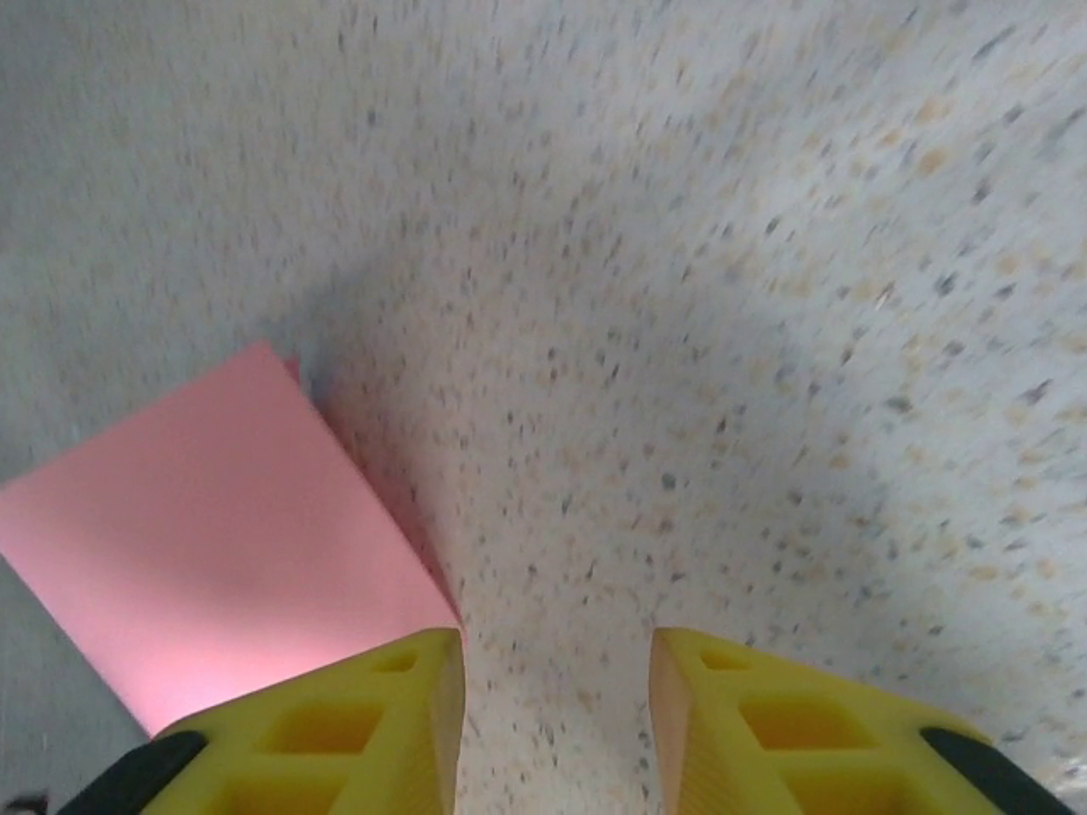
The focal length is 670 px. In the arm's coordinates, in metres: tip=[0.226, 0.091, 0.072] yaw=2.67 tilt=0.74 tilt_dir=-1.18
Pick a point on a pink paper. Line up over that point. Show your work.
Pink paper: at (209, 547)
Spot straight below the gripper: (723, 568)
Error right in the image ≈ -0.118 m
Error up in the image ≈ 0.002 m
Image right, in the arm's axes = (cos(yaw), sin(yaw)) = (cos(2.67), sin(2.67)) = (-0.891, 0.454)
Image up, in the arm's axes = (-sin(yaw), cos(yaw)) = (-0.454, -0.891)
Move = error right × image right + error up × image up = -0.118 × (-0.891, 0.454) + 0.002 × (-0.454, -0.891) = (0.104, -0.055) m
Goal = tip + move = (0.226, 0.091) + (0.104, -0.055) = (0.330, 0.036) m
Length of the move = √(0.104² + (-0.055)²) = 0.118 m
Lined up to begin with (within 0.02 m)? 0.118 ≥ 0.02, so no
